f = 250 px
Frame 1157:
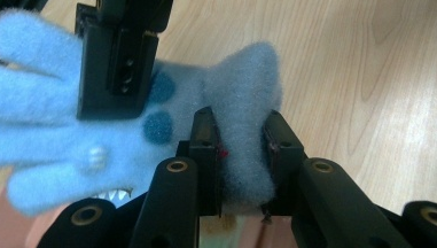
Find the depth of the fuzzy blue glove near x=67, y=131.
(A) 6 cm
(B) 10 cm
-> (B)
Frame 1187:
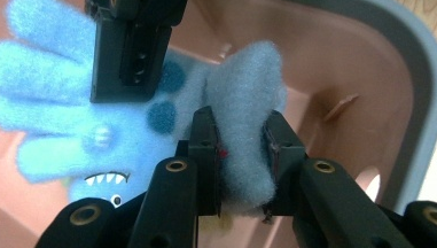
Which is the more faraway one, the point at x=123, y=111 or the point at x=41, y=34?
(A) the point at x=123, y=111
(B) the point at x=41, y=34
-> (A)
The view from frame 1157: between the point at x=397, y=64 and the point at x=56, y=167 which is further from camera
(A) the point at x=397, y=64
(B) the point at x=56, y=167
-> (A)
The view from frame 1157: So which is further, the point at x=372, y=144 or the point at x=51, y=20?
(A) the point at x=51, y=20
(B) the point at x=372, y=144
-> (A)
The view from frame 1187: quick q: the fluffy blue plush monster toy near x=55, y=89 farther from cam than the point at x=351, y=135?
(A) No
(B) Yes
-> (A)
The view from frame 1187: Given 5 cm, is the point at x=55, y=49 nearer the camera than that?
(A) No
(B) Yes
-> (A)
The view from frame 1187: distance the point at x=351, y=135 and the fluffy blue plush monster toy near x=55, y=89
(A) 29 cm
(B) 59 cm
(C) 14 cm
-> (C)
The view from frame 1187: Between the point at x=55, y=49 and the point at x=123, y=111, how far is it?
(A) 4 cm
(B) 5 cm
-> (A)
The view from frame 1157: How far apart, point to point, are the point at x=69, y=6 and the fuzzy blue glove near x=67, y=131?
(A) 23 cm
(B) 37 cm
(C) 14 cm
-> (B)
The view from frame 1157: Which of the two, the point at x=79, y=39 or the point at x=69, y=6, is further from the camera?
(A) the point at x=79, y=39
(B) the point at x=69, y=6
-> (B)
